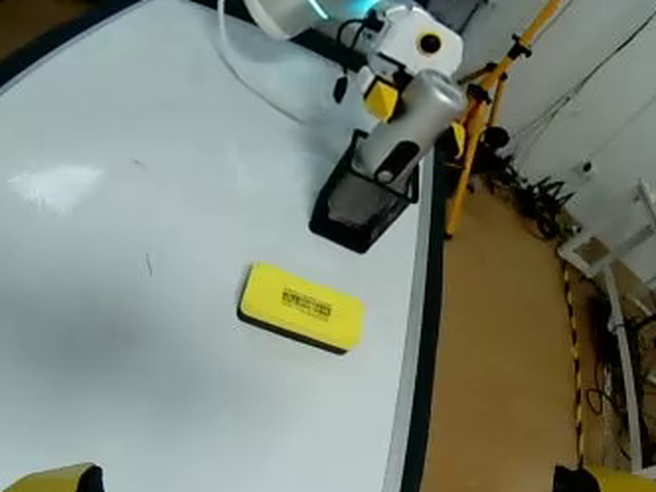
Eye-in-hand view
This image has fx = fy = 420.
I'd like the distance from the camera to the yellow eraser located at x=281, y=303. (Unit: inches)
About 13.8 inches.
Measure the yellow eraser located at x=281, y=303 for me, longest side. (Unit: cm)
About 10.8 centimeters.
